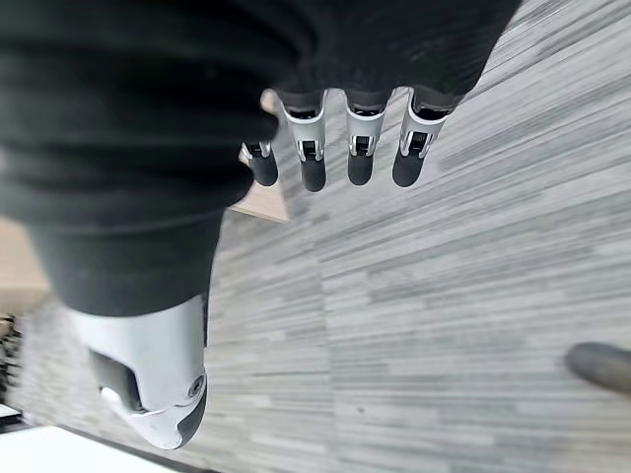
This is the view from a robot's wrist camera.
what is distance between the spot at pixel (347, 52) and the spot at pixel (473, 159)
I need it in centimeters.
Straight-line distance, the spot at pixel (347, 52) to the spot at pixel (473, 159): 63.8cm.
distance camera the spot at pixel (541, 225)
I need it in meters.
From the lens, the spot at pixel (541, 225) is about 0.517m away.
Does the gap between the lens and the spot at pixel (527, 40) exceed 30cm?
yes
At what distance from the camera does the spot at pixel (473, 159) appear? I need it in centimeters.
In camera coordinates, the spot at pixel (473, 159) has a depth of 59.6cm.
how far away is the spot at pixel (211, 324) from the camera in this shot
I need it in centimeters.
From the viewpoint of this photo, the spot at pixel (211, 324) is 119.4cm away.
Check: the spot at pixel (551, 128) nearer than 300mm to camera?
no
